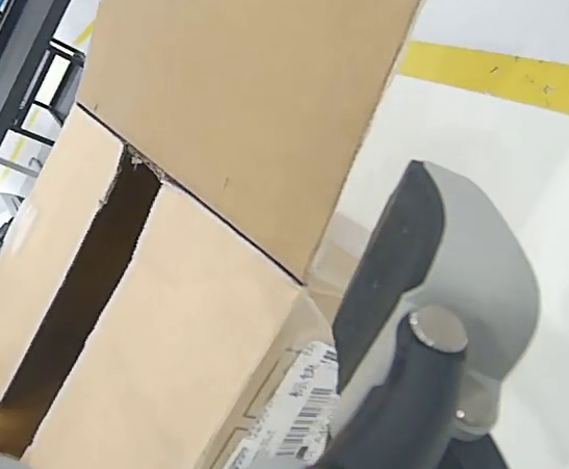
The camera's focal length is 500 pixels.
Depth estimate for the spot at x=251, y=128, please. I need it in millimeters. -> 221
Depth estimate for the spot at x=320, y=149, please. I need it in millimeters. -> 193
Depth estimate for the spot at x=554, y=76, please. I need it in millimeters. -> 917
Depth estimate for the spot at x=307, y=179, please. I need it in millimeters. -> 197
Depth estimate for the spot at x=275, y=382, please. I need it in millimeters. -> 213
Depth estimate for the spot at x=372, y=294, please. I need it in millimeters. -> 97
